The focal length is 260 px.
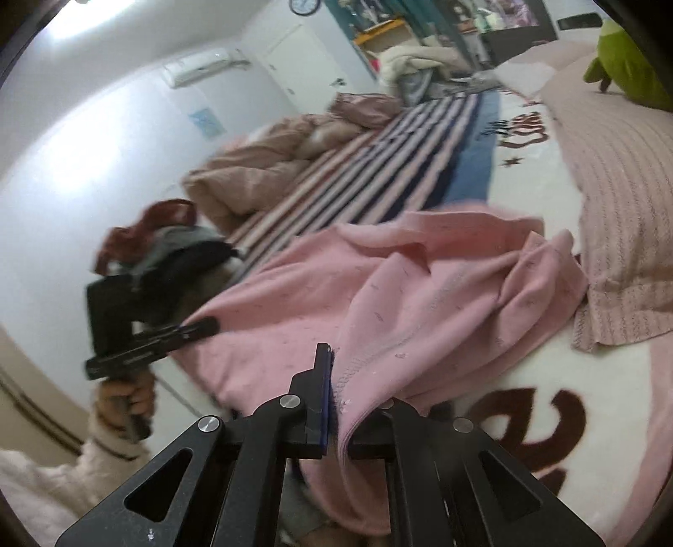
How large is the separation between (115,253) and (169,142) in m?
2.42

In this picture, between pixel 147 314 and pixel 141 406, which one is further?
pixel 147 314

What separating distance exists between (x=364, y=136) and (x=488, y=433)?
1.08 meters

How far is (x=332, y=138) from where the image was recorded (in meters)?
1.00

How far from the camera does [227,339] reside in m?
0.25

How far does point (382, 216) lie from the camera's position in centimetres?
36.2

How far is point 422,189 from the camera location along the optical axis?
14.25 inches

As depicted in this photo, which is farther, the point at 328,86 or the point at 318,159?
the point at 328,86

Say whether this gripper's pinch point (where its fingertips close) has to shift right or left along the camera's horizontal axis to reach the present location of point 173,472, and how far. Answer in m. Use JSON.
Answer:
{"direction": "left", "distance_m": 0.046}

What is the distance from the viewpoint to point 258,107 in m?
2.65

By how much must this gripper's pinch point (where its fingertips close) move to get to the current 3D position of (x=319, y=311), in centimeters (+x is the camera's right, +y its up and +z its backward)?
(-1.1, 1.3, -10.3)

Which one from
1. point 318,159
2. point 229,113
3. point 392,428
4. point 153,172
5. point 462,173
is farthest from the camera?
point 229,113

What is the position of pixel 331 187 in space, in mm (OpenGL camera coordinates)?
(5, 249, -625)

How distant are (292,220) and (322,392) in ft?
1.77

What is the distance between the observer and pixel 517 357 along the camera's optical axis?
126 mm

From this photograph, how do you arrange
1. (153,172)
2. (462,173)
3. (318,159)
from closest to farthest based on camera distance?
(462,173) < (318,159) < (153,172)

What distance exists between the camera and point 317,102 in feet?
9.31

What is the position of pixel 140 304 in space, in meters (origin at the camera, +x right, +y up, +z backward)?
(-0.347, -0.034, -0.383)

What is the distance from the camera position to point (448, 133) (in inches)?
19.67

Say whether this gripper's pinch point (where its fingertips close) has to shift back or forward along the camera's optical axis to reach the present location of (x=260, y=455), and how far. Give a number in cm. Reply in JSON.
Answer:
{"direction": "back", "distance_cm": 7.2}

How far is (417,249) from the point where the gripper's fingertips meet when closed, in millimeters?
125

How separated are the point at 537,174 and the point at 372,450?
351 millimetres

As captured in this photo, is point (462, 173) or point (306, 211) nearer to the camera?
point (462, 173)

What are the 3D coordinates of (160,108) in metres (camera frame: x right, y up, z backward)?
(-1.772, 1.863, -1.793)

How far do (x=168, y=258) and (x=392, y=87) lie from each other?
1.71 metres

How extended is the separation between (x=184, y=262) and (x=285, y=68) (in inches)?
141.63

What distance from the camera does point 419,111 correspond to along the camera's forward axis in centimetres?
85.7
